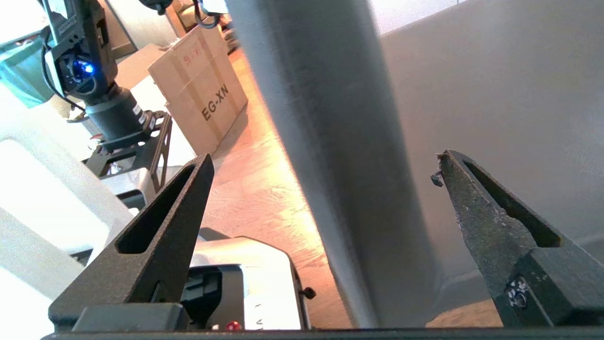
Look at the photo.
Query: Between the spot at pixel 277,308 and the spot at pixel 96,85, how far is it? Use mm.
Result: 473 mm
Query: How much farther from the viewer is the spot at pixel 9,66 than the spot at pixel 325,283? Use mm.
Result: 311 mm
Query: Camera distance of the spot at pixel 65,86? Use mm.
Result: 454 mm
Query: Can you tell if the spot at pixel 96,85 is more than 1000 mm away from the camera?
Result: No
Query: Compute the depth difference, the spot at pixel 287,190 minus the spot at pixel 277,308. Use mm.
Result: 557 mm
